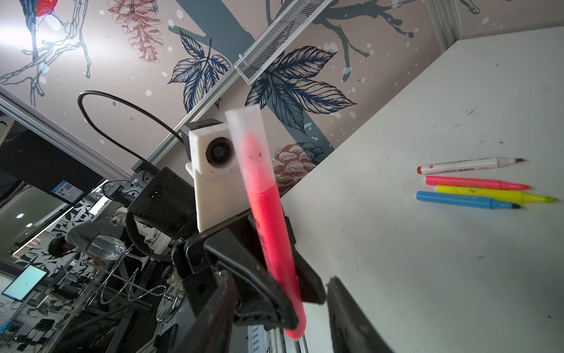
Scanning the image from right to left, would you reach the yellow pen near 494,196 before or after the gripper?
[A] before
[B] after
[A]

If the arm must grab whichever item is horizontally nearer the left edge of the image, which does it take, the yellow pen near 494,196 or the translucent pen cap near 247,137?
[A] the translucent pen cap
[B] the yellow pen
[A]

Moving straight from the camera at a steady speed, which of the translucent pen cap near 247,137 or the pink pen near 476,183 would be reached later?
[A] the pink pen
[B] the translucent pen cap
[A]

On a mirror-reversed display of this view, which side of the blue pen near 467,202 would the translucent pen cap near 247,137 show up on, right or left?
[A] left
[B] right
[B]

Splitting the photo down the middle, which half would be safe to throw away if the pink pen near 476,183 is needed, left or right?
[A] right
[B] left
[B]

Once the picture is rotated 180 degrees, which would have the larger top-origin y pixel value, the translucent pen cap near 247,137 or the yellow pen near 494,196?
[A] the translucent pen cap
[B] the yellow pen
[A]

